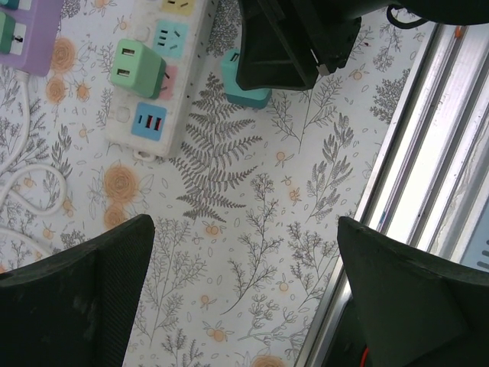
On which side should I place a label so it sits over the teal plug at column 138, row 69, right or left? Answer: left
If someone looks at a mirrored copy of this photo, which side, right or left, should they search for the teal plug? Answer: right
